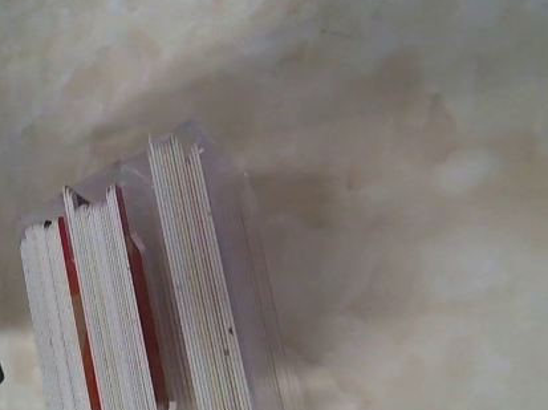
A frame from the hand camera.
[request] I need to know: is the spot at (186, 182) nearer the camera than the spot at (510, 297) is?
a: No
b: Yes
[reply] b
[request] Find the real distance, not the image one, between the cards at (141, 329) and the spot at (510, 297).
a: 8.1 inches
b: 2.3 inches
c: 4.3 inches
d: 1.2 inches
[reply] c
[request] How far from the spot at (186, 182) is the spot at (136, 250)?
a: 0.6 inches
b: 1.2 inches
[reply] b
